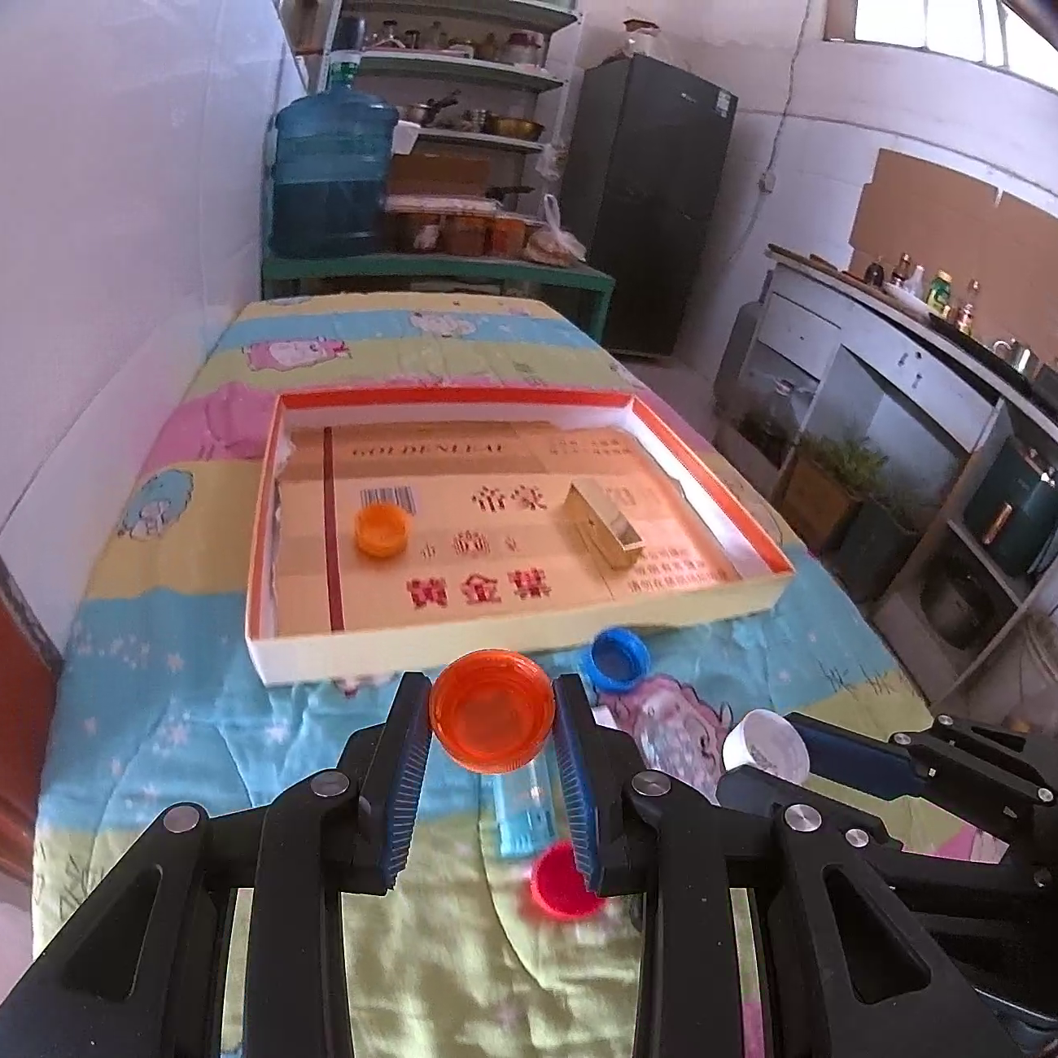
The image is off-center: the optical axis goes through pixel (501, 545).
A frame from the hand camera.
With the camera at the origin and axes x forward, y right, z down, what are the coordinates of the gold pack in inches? [11.5, 2.5, -0.7]
